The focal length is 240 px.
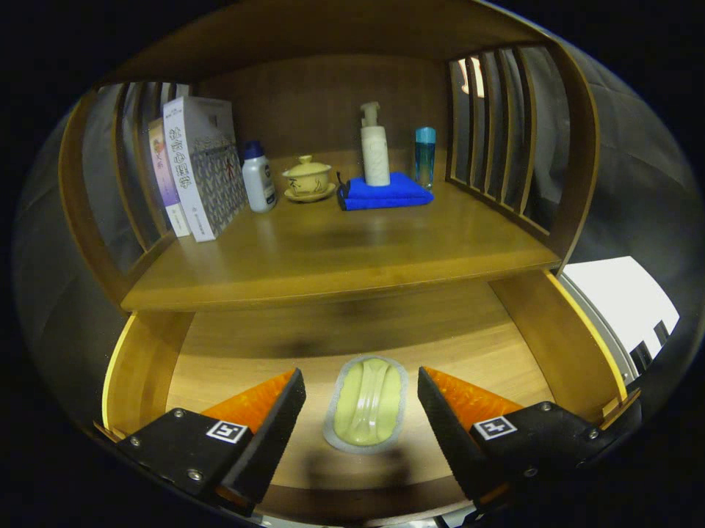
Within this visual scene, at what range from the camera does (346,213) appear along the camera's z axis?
338 millimetres

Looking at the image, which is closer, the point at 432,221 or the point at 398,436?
the point at 398,436

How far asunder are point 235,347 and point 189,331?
98 mm

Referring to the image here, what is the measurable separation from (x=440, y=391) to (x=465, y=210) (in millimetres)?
307

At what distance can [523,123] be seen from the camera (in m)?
0.208

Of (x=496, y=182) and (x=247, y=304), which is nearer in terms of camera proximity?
(x=247, y=304)

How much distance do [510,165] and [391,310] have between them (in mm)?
307

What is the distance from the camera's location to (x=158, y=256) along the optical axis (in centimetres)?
27.8

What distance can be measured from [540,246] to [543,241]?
12mm

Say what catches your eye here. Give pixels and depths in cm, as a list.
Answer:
- open drawer (527, 345): 24.6 cm
- books (204, 176): 26.1 cm
- desk (336, 257): 24.2 cm

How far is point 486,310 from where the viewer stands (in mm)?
307

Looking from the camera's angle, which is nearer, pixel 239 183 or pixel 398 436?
pixel 398 436

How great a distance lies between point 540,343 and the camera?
0.723 feet

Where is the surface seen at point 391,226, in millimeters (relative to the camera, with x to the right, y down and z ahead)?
(48, -54, 293)

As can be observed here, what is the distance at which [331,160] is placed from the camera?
0.436 meters

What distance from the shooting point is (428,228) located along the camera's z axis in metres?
0.283

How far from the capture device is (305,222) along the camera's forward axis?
320mm

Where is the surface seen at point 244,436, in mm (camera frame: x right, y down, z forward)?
(-41, 73, 59)
